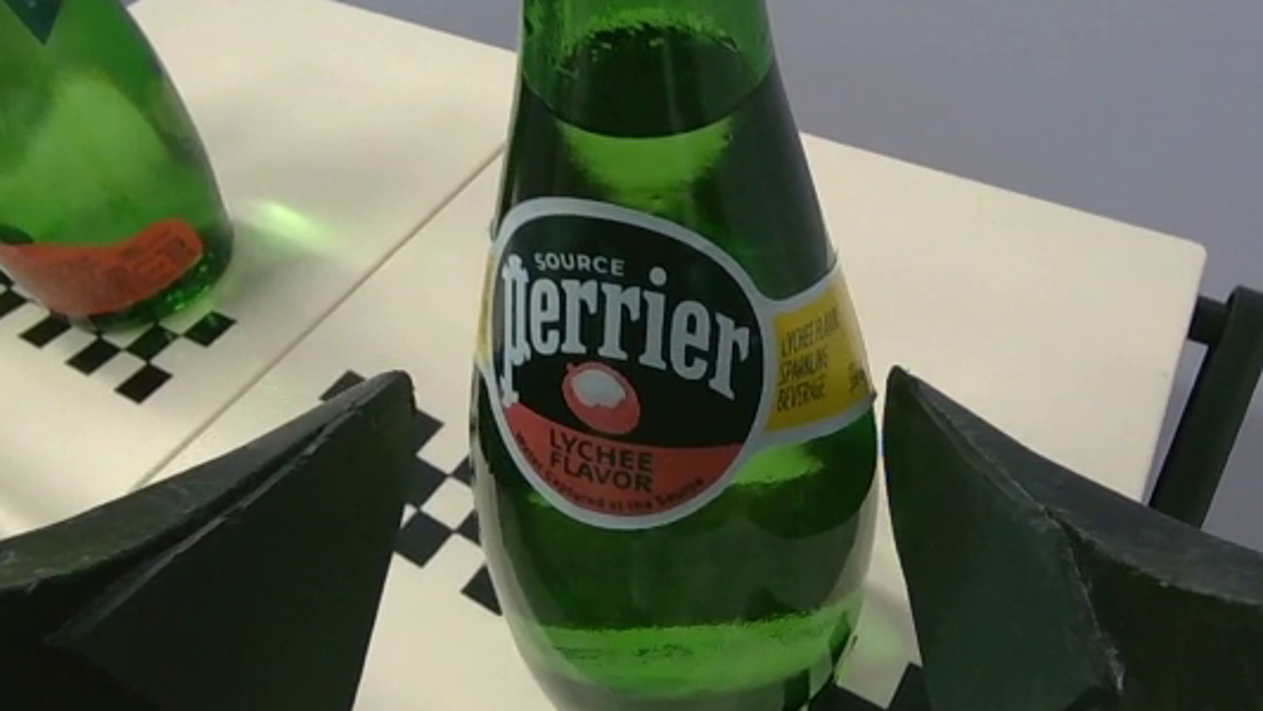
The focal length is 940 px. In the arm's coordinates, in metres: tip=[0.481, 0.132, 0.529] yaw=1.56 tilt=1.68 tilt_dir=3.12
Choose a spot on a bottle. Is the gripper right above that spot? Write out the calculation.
Bottle: pixel (671, 413)
Going straight down, the gripper lands at: (672, 640)
Offset right in the image ≈ 0.006 m
Offset up in the image ≈ -0.028 m (as if seen from straight overhead; perspective puts the point's pixel above the landing spot)
Image right, in the arm's axes = (cos(yaw), sin(yaw)) = (cos(1.56), sin(1.56)) = (0.011, 1.000)
Image up, in the arm's axes = (-sin(yaw), cos(yaw)) = (-1.000, 0.011)
Move = offset right · image right + offset up · image up = 0.006 · (0.011, 1.000) + (-0.028) · (-1.000, 0.011) = (0.028, 0.006) m
Goal = tip + move = (0.481, 0.132) + (0.028, 0.006) = (0.509, 0.138) m
Length of the move = √(0.028² + 0.006²) = 0.029 m
Lined up (within 0.02 m)? 0.029 ≥ 0.02, so no
